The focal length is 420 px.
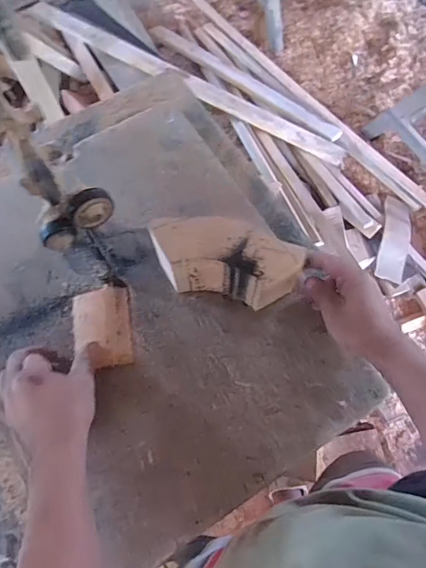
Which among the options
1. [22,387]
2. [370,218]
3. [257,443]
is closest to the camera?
[22,387]

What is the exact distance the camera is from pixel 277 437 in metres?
0.497

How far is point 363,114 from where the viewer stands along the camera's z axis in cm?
153.8

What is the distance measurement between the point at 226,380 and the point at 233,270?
0.468 feet

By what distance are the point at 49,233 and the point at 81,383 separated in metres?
0.169

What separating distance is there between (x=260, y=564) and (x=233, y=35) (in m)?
1.884

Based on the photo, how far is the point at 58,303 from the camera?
1.823 feet

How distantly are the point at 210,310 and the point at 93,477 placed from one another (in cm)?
24.0

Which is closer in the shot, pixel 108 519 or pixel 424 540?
pixel 424 540

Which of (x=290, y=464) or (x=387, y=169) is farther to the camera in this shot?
(x=387, y=169)

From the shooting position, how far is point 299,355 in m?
0.529

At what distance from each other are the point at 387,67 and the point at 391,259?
819mm

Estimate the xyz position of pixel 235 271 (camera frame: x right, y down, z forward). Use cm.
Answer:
(2.6, -1.5, 47.8)

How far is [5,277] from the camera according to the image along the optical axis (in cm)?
56.6

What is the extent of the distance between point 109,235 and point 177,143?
0.592 ft

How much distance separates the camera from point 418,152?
139.0 cm

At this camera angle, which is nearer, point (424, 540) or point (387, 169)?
point (424, 540)

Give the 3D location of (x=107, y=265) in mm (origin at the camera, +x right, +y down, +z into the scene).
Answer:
(-145, -26, 573)

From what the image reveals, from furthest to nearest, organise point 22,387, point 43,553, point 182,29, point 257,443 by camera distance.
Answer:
point 182,29 → point 257,443 → point 22,387 → point 43,553

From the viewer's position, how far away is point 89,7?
1693 millimetres

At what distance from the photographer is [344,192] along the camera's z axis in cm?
140.7

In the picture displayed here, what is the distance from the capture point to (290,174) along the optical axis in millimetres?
1405

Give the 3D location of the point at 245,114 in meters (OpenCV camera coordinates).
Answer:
(0.116, -0.610, 1.493)
